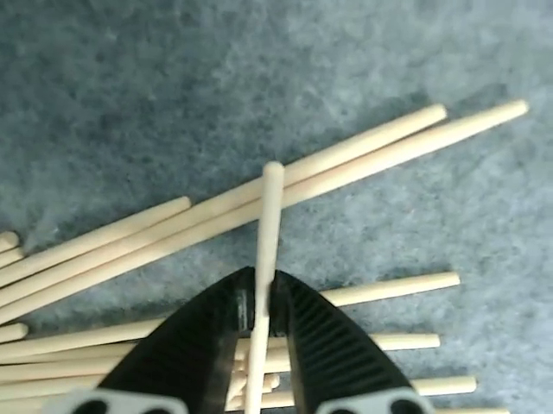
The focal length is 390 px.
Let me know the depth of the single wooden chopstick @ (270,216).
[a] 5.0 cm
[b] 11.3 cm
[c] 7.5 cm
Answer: b
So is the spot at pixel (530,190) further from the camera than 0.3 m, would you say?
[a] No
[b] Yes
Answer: a
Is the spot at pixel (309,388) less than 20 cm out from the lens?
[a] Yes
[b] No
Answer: a
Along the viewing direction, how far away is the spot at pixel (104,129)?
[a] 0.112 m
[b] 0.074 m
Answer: a
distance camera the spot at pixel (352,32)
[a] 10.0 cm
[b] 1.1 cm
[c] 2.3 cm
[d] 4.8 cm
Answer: a
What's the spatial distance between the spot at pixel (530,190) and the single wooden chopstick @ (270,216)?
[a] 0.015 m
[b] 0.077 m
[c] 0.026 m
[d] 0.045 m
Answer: b
